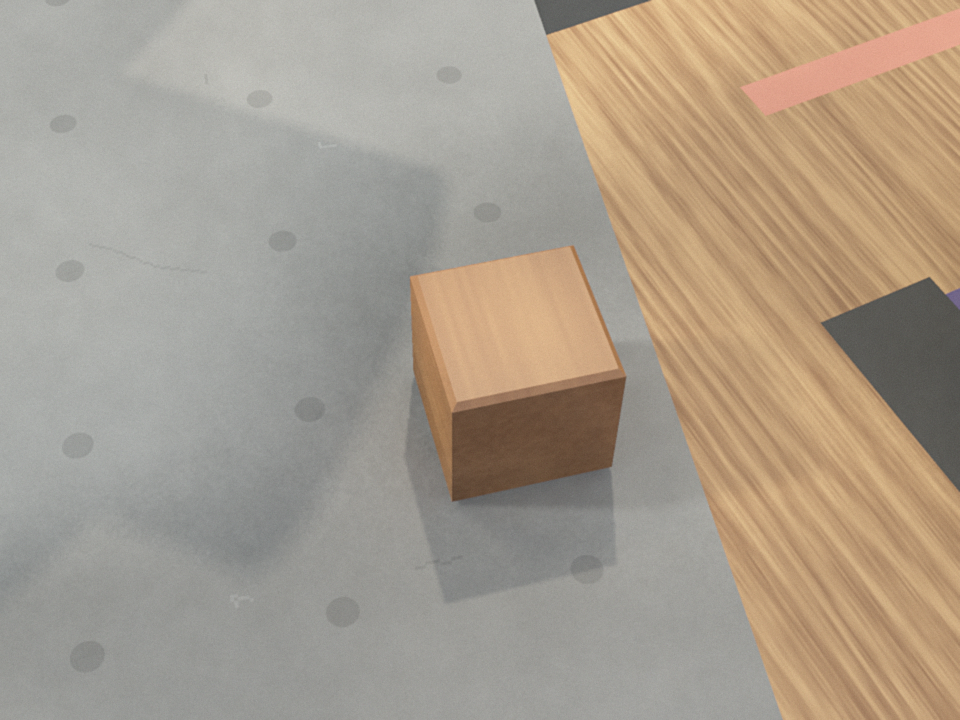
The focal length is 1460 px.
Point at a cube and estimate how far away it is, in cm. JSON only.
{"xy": [515, 371], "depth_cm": 27.9}
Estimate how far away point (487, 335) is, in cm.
28.4
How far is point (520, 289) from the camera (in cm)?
29.2
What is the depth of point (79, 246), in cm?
34.3
